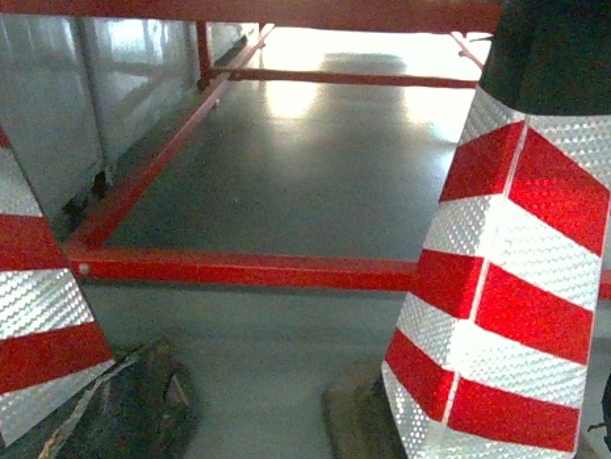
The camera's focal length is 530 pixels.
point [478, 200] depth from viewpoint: 19 in
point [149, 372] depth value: 4 in
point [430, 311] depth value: 23 in
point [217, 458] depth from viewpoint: 29 in
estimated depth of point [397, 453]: 26 in
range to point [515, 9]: 18 in
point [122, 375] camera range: 3 in
